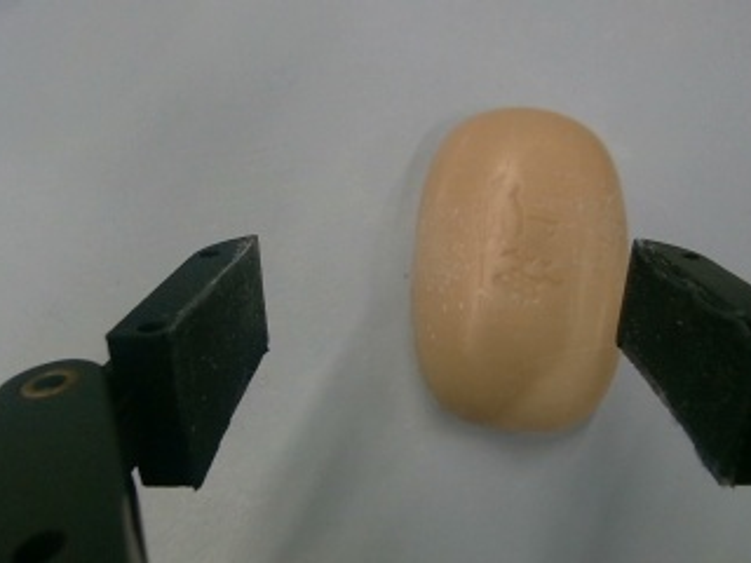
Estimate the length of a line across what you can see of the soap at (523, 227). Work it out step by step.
Real size: about 9.3 cm
Endpoints: (505, 430), (535, 108)
Apparent size = sqrt((535 - 505)^2 + (430 - 108)^2) = 323 px
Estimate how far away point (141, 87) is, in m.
0.17
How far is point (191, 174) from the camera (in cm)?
16.7
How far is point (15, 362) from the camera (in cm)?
15.3
